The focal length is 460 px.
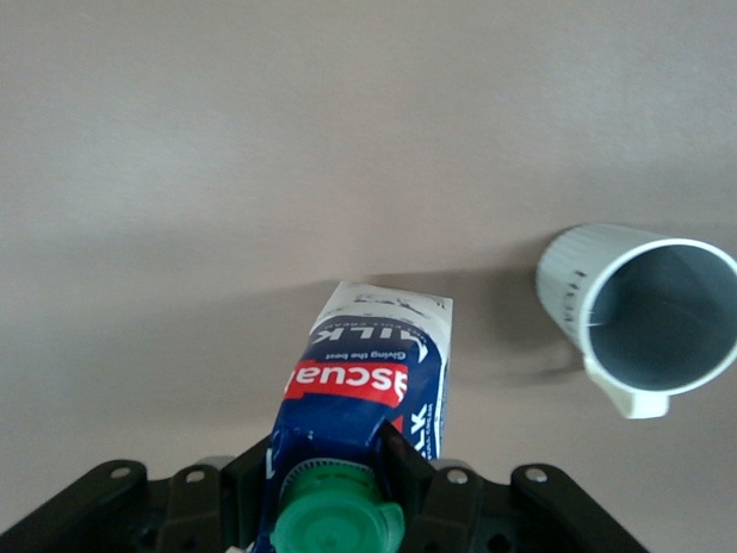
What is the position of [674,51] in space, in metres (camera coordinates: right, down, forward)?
(0.192, -0.141, 0.288)

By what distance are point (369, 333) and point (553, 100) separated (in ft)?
0.72

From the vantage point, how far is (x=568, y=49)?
0.29m

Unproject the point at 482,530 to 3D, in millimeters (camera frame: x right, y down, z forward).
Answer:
(25, 57, 102)

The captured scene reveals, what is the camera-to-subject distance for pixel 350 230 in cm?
32.9

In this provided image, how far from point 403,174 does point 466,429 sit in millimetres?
199

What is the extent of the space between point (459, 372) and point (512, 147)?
0.542 feet

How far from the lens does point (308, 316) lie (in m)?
0.35

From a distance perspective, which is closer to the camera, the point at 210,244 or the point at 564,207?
the point at 564,207

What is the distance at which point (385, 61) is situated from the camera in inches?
11.92

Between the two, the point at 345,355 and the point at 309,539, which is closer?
the point at 309,539

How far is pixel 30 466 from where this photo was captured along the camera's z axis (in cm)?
39.7

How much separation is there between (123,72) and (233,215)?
4.80 inches

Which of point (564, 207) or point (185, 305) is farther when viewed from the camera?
point (185, 305)

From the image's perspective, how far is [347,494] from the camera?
116 mm

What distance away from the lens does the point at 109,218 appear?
34.2cm

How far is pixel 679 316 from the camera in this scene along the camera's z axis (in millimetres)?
275

